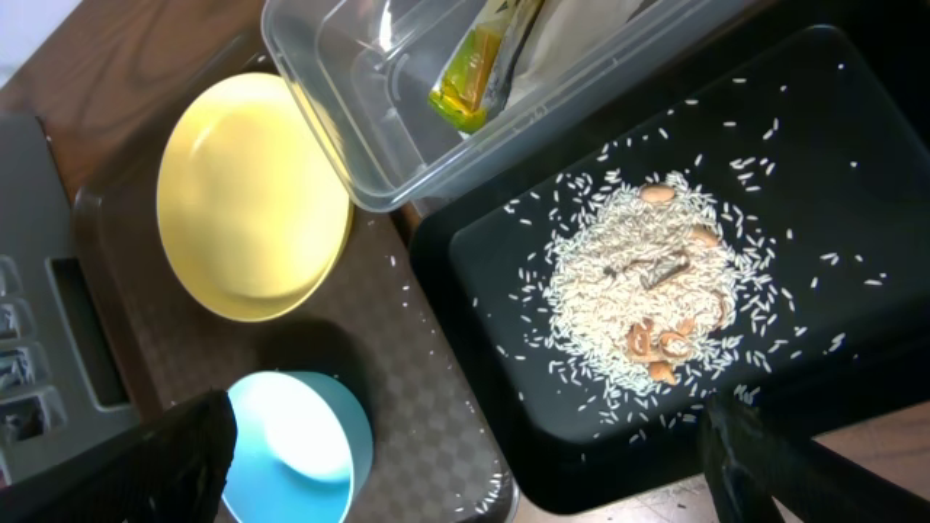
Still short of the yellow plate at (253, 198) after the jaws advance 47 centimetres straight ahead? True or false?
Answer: False
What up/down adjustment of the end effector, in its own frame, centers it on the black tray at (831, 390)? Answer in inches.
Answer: For the arm to point straight at the black tray at (831, 390), its up/down shift in the tool frame is 3.4 inches down.
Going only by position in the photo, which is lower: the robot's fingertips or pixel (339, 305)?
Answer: The robot's fingertips are lower in the photo.
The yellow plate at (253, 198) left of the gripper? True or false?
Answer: True
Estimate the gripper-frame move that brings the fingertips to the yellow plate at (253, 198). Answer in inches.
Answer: The hand-frame displacement from the fingertips to the yellow plate at (253, 198) is 6.5 inches to the left, 1.5 inches down and 11.2 inches forward.
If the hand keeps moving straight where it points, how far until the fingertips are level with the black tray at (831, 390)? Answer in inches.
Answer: 4.6 inches more.
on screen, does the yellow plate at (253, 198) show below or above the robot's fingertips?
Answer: In the picture, the yellow plate at (253, 198) is above the robot's fingertips.
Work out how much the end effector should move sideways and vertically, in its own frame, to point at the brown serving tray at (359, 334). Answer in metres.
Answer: Shift 0.075 metres to the left and 0.120 metres down.
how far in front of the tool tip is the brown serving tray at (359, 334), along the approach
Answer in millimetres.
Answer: Estimated 216 millimetres.
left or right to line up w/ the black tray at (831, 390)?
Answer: I'd say right.
